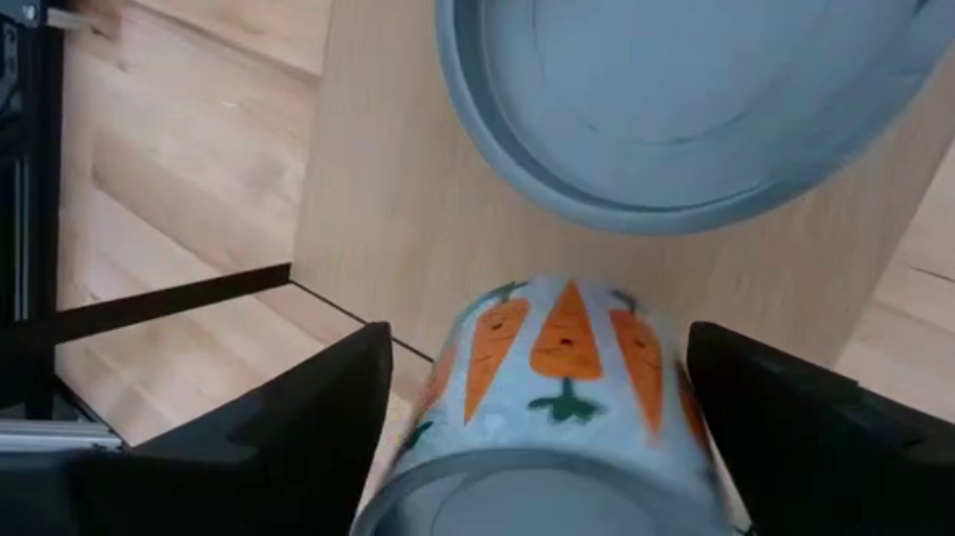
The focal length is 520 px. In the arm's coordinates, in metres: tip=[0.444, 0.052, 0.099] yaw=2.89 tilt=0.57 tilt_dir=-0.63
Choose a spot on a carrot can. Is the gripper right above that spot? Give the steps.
Carrot can: pixel (549, 393)
Going straight down, the gripper lands at: (548, 340)
Error right in the picture ≈ 0.015 m
Error up in the picture ≈ 0.004 m
Picture right, in the arm's axes = (cos(yaw), sin(yaw)) = (cos(2.89), sin(2.89)) = (-0.969, 0.249)
Picture up, in the arm's axes = (-sin(yaw), cos(yaw)) = (-0.249, -0.969)
Move = error right × picture right + error up × picture up = 0.015 × (-0.969, 0.249) + 0.004 × (-0.249, -0.969) = (-0.016, 0.000) m
Goal = tip + move = (0.444, 0.052) + (-0.016, 0.000) = (0.428, 0.052) m
Distance to move = √((-0.016)² + 0.000²) = 0.016 m
Lined up (within 0.02 m)? 0.016 < 0.02, so yes
